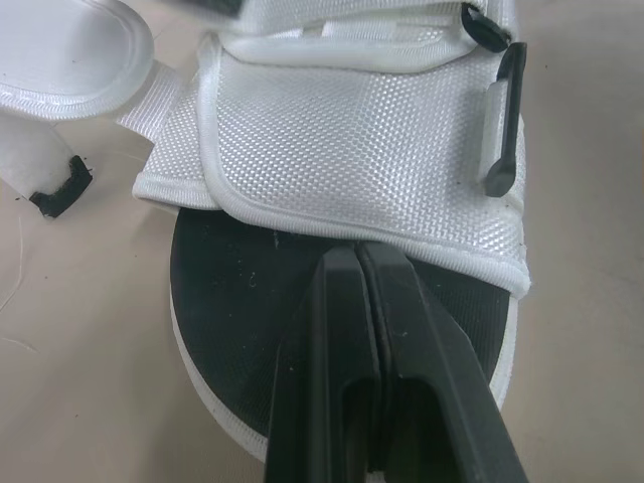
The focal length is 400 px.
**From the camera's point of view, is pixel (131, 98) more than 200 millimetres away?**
no

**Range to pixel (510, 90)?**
92 millimetres

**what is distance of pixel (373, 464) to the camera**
63 millimetres

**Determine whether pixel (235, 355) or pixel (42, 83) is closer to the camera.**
pixel (235, 355)

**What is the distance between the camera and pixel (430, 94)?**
106 millimetres

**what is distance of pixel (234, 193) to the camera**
102 millimetres

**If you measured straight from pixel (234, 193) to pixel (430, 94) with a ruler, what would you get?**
59 millimetres

